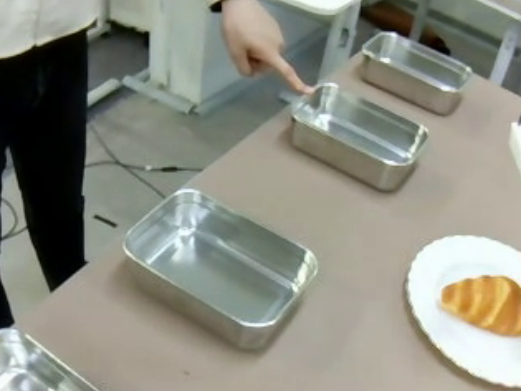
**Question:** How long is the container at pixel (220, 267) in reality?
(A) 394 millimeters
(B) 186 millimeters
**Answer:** B

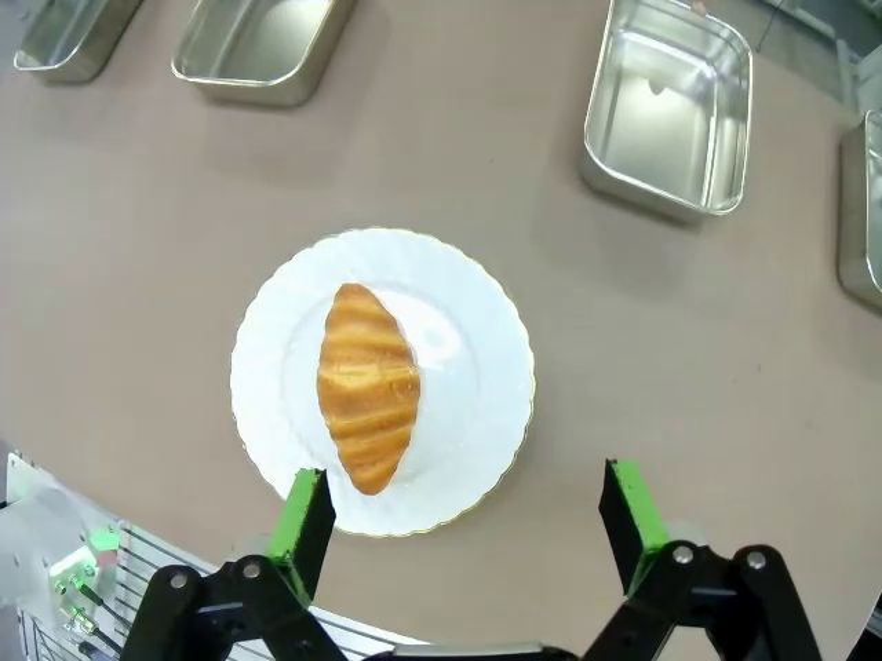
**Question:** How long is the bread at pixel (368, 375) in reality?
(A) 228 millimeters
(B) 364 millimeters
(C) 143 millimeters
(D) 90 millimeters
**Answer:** C

